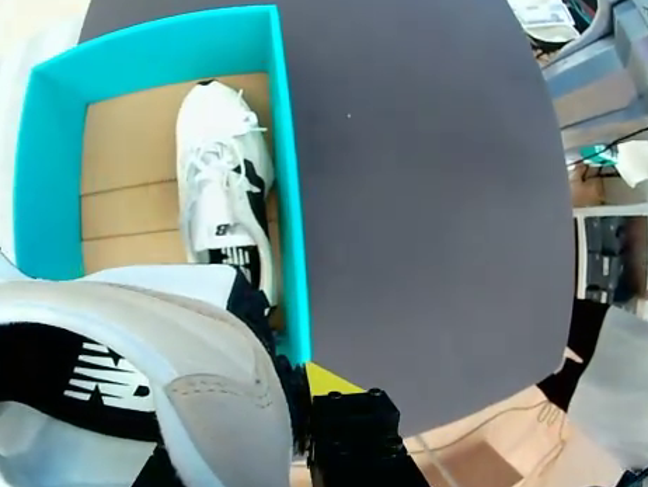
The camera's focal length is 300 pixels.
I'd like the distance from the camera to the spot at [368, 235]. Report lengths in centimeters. I'd say 39.8 centimeters.
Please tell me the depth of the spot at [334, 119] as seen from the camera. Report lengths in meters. Around 0.385 meters.
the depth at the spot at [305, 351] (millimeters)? It's about 242 millimeters away.
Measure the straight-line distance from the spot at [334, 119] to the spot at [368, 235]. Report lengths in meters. 0.164 meters or so.
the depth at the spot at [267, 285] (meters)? It's roughly 0.284 meters from the lens.
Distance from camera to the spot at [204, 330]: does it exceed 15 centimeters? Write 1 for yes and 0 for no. 0
